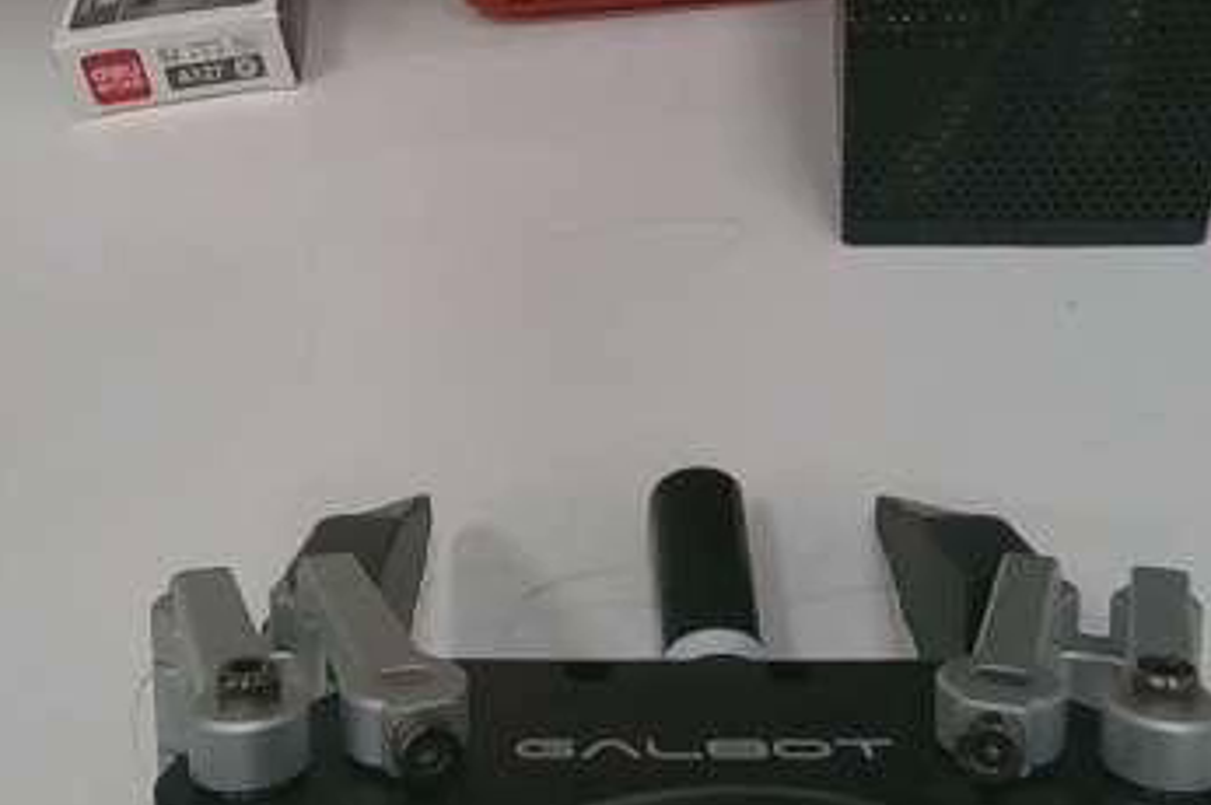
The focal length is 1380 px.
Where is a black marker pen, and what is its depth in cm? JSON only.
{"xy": [698, 554], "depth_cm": 21.0}
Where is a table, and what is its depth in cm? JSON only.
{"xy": [12, 432], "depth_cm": 26.8}
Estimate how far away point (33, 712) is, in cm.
21.8
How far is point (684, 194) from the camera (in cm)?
30.3
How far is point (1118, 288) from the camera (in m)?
0.265
